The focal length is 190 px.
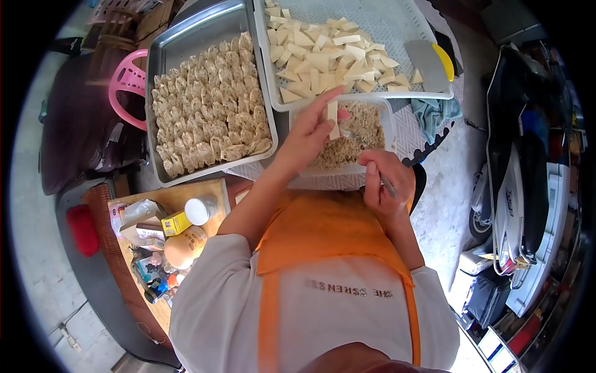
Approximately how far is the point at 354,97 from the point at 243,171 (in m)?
0.291

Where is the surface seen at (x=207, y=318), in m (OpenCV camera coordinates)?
(-0.091, 0.118, 0.140)

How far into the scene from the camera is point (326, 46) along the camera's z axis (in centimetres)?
31.1

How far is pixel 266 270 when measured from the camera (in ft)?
0.701

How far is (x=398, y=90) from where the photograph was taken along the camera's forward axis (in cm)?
35.0

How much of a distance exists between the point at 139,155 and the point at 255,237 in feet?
4.468

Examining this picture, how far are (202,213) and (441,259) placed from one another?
1661mm

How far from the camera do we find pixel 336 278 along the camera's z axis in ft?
0.714

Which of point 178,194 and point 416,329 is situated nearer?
point 416,329

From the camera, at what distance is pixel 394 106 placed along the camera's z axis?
387 millimetres

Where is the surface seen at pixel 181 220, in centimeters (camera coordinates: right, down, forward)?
(-37.3, 7.6, 50.6)

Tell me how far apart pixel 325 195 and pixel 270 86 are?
0.281m

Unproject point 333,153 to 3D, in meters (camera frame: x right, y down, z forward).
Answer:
(0.065, -0.089, 0.386)

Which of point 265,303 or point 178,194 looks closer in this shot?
point 265,303

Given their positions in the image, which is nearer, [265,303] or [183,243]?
[265,303]

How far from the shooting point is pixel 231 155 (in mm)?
371

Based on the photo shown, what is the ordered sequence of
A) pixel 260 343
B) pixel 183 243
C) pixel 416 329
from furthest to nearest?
pixel 183 243
pixel 416 329
pixel 260 343

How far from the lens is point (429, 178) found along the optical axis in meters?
1.068

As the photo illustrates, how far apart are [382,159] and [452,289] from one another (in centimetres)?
176.1

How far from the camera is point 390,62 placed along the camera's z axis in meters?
0.330

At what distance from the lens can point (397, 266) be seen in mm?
214

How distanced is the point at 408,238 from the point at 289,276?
240mm

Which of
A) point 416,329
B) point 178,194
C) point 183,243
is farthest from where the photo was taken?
point 178,194
